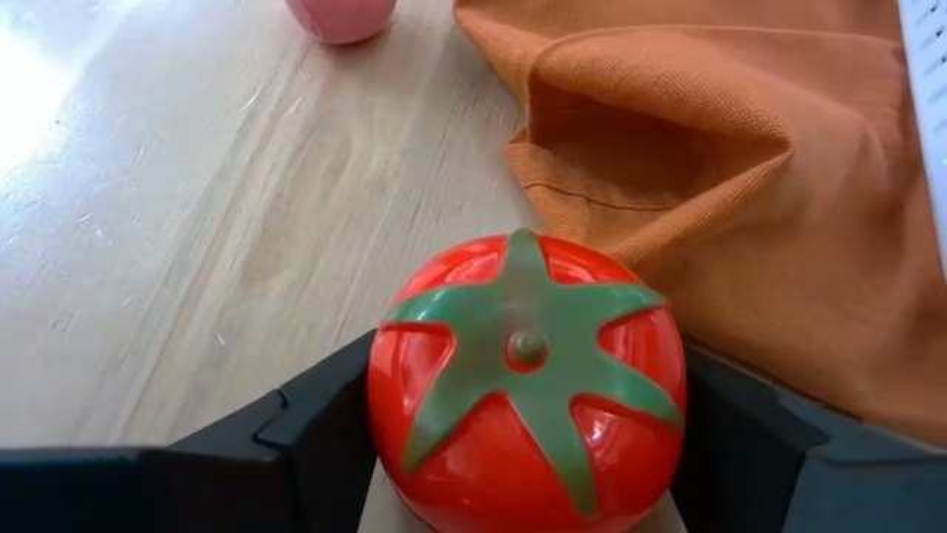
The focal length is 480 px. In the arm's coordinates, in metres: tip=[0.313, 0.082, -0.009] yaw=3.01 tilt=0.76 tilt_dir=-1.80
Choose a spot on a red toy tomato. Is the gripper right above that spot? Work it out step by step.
Red toy tomato: at (527, 387)
Going straight down, the gripper lands at: (520, 354)
Offset right in the image ≈ -0.005 m
Offset up in the image ≈ -0.013 m
Image right, in the arm's axes = (cos(yaw), sin(yaw)) = (cos(3.01), sin(3.01)) = (-0.991, 0.131)
Image up, in the arm's axes = (-sin(yaw), cos(yaw)) = (-0.131, -0.991)
Move = offset right * image right + offset up * image up = -0.005 * (-0.991, 0.131) + (-0.013) * (-0.131, -0.991) = (0.007, 0.012) m
Target = tip + move = (0.313, 0.082) + (0.007, 0.012) = (0.320, 0.094) m
Distance to move = sqrt(0.007^2 + 0.012^2) = 0.014 m
Lined up (within 0.02 m)? 0.014 < 0.02, so yes
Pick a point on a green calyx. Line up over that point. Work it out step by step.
Green calyx: at (527, 317)
Going straight down, the gripper lands at: (520, 354)
Offset right in the image ≈ -0.005 m
Offset up in the image ≈ -0.002 m
Image right, in the arm's axes = (cos(yaw), sin(yaw)) = (cos(3.01), sin(3.01)) = (-0.991, 0.131)
Image up, in the arm's axes = (-sin(yaw), cos(yaw)) = (-0.131, -0.991)
Move = offset right * image right + offset up * image up = -0.005 * (-0.991, 0.131) + (-0.002) * (-0.131, -0.991) = (0.005, 0.001) m
Target = tip + move = (0.313, 0.082) + (0.005, 0.001) = (0.318, 0.083) m
Distance to move = sqrt(0.005^2 + 0.001^2) = 0.005 m
Lined up already (within 0.02 m)? 0.005 < 0.02, so yes
